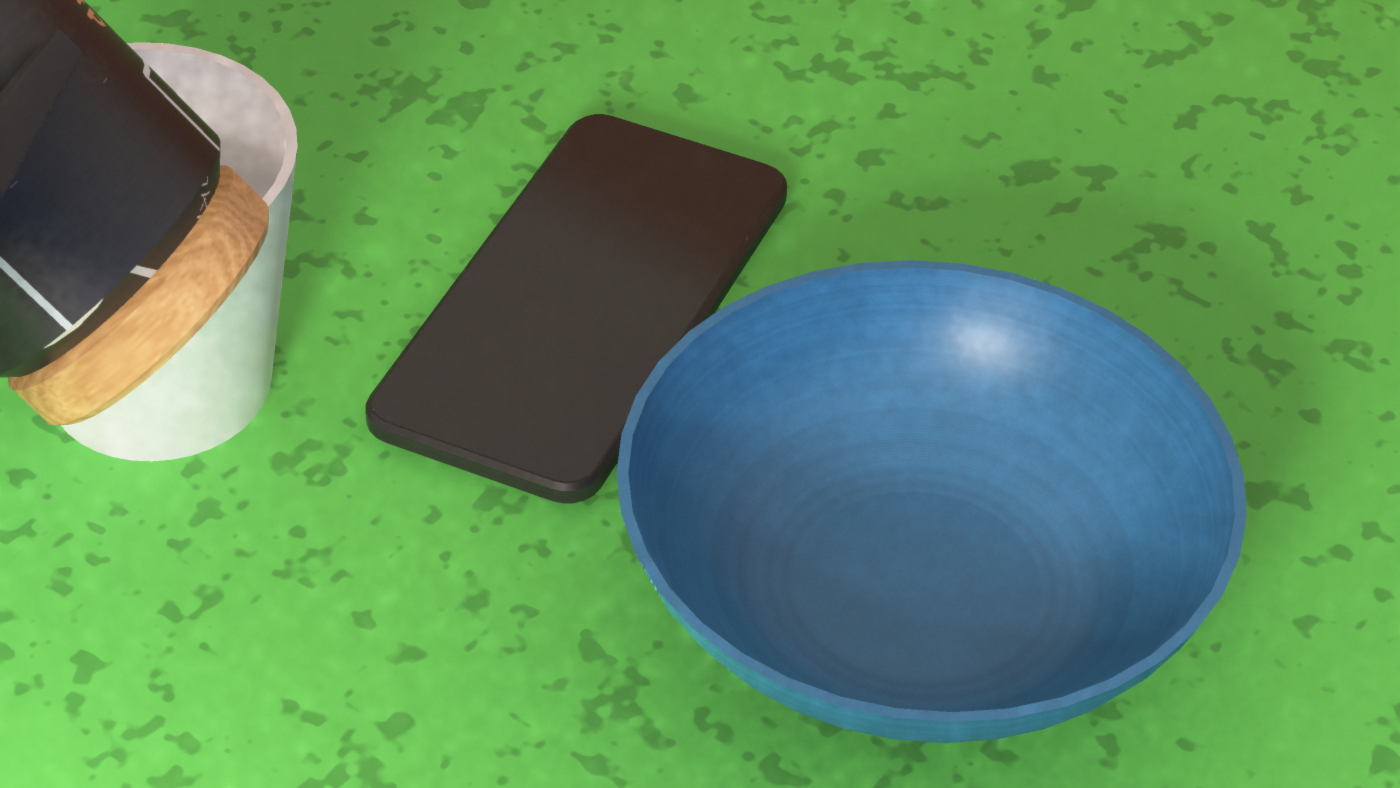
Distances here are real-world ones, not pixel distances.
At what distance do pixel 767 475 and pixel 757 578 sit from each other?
0.034 meters

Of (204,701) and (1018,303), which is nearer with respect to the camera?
(204,701)

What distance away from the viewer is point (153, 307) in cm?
63.6

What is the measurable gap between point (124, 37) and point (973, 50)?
0.272 m

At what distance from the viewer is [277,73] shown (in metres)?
0.977

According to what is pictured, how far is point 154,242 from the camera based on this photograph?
632mm

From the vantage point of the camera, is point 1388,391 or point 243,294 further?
point 1388,391

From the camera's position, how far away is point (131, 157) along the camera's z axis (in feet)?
2.071

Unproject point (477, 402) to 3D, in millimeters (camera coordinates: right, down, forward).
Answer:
(-62, 2, 866)

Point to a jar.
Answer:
(111, 223)

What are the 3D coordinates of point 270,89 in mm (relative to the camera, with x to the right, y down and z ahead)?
(-116, -83, 837)

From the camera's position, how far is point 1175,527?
0.817 m

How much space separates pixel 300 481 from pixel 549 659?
95mm

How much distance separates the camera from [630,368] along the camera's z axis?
876mm

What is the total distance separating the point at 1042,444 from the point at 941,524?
0.037m

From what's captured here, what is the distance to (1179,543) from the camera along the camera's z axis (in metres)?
0.813

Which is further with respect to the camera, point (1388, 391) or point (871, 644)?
point (1388, 391)

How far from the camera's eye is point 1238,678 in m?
0.812
